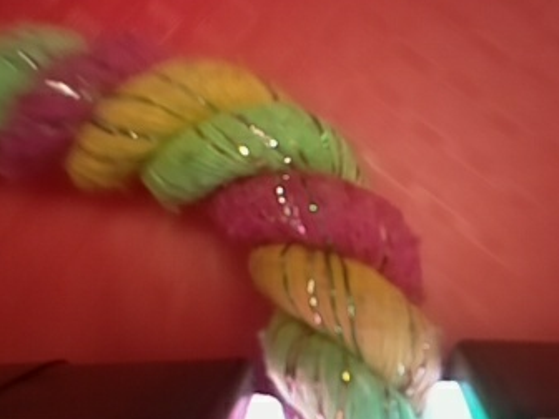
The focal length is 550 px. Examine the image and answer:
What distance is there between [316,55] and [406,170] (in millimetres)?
26

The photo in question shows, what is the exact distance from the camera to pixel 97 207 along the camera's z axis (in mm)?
94

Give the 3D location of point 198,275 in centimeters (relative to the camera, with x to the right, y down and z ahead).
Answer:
(-1.3, 1.1, 9.1)

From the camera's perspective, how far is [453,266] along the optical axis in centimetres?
9.1

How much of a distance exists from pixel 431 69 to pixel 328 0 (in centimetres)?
2.2

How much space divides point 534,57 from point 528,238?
0.033 meters

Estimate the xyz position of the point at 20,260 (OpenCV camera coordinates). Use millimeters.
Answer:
(-43, 8, 93)

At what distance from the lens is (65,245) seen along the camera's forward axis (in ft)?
0.307

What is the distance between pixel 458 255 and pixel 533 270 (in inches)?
0.53

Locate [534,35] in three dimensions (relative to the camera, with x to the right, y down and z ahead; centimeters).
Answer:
(4.7, -3.2, 9.6)

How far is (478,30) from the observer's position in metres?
0.096

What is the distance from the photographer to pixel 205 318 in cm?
9.0

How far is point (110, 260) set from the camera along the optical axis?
0.093 metres

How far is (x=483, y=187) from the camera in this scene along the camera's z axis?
0.092m

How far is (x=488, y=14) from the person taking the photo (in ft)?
0.317

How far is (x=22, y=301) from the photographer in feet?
0.304

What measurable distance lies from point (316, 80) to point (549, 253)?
0.166 ft
